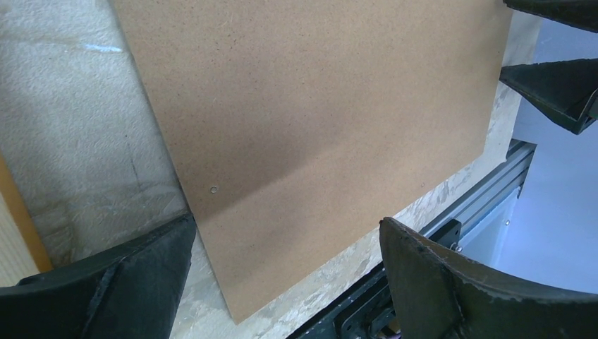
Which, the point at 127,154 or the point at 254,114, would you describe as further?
the point at 254,114

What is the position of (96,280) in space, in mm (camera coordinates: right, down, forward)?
(-52, 27, 75)

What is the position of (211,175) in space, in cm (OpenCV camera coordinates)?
(-4.5, 0.2, 14.7)

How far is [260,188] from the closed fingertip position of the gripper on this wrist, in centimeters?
3.0

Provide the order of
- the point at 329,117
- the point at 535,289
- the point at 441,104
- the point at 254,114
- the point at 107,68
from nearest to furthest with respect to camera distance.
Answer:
the point at 535,289, the point at 107,68, the point at 254,114, the point at 329,117, the point at 441,104

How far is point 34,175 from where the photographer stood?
0.348ft

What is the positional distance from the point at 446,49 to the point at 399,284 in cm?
18.8

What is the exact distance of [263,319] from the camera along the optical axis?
0.705 ft

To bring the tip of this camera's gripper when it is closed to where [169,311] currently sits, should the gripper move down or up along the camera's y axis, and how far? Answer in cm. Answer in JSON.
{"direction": "down", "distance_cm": 3.0}

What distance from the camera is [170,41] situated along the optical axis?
0.12 metres

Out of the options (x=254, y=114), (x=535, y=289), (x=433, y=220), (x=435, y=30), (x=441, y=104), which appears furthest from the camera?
(x=433, y=220)

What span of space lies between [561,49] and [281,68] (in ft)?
1.35

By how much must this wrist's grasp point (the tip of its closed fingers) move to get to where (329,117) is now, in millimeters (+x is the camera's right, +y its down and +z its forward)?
(23, -57, 32)

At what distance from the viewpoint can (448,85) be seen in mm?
246

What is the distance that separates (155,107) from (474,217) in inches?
16.49

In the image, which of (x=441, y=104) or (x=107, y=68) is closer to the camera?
(x=107, y=68)

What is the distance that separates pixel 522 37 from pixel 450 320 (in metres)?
0.34

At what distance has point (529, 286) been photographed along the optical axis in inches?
2.70

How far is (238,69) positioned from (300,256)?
0.13 metres

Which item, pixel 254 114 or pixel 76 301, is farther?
pixel 254 114

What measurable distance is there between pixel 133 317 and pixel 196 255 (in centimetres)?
6.8

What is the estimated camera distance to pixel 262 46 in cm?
13.9

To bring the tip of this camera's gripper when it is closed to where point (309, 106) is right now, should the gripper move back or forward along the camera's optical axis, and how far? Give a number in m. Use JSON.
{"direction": "forward", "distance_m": 0.020}

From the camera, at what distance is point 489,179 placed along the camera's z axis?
39.9 centimetres

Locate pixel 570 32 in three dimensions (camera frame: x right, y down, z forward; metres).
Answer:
(0.320, -0.168, 0.360)

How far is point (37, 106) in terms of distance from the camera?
100 mm

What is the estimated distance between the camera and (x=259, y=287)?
0.647 feet
